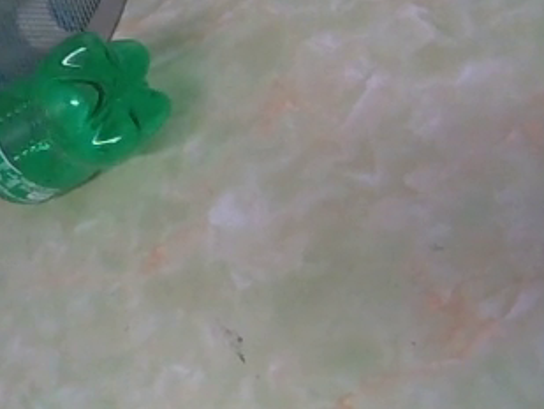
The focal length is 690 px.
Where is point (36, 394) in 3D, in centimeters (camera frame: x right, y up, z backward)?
(-11.4, -9.1, -32.4)

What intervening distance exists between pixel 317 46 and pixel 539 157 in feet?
0.393

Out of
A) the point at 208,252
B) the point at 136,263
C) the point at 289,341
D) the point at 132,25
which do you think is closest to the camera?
the point at 289,341

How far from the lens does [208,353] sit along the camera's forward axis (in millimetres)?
279

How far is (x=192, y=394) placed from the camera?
10.82 inches

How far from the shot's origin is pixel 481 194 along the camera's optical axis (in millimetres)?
244

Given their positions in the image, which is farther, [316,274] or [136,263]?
[136,263]

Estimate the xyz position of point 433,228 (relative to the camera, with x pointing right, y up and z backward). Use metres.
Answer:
(0.058, -0.009, -0.249)

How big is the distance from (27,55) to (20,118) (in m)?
0.075

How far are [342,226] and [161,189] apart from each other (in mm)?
106

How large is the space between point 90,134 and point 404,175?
0.141 m

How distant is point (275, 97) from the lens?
1.046ft

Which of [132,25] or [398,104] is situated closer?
[398,104]

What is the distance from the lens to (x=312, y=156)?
29.3cm

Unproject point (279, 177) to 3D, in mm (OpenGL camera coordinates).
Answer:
(3, 12, -298)

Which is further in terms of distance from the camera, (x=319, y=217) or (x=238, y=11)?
(x=238, y=11)

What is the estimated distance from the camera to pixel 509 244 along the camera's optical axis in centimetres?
23.2

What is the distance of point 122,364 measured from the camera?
0.992 feet

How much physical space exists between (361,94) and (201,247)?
96 mm

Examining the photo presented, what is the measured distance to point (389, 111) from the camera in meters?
0.280

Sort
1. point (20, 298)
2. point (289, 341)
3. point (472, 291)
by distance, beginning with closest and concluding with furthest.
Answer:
1. point (472, 291)
2. point (289, 341)
3. point (20, 298)

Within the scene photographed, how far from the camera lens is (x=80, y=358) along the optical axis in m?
0.317

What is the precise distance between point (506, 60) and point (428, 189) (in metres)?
0.057
